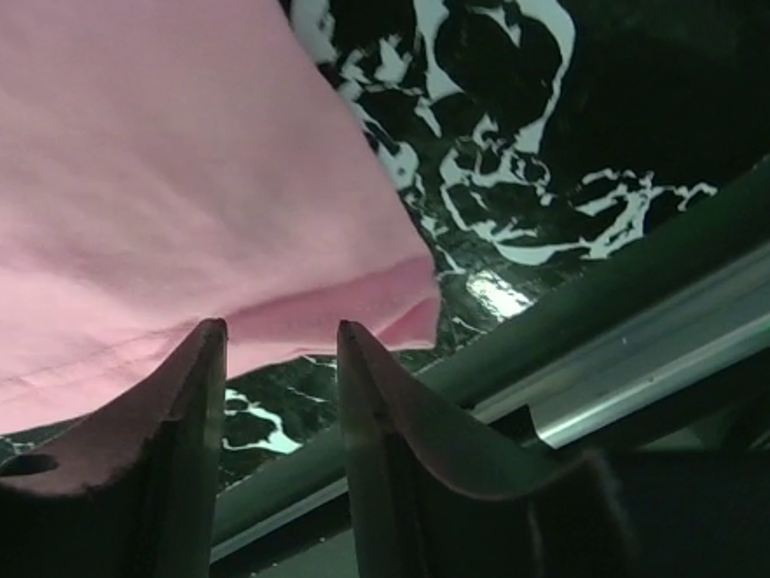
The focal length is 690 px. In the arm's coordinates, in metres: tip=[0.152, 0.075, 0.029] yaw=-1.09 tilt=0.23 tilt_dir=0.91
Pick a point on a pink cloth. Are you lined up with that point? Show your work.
Pink cloth: at (34, 137)
Where the gripper would land: (289, 277)
Offset right in the picture ≈ -0.054 m
Offset up in the picture ≈ 0.037 m
Picture right, in the arm's axes = (cos(yaw), sin(yaw)) = (cos(-1.09), sin(-1.09)) = (0.462, -0.887)
Picture up, in the arm's axes = (-sin(yaw), cos(yaw)) = (0.887, 0.462)
Move = offset right × picture right + offset up × picture up = -0.054 × (0.462, -0.887) + 0.037 × (0.887, 0.462) = (0.008, 0.065) m
New position = tip + move = (0.152, 0.075) + (0.008, 0.065) = (0.160, 0.140) m
Length of the move = √(0.008² + 0.065²) = 0.065 m
Lined up (within 0.02 m)? 0.065 ≥ 0.02, so no
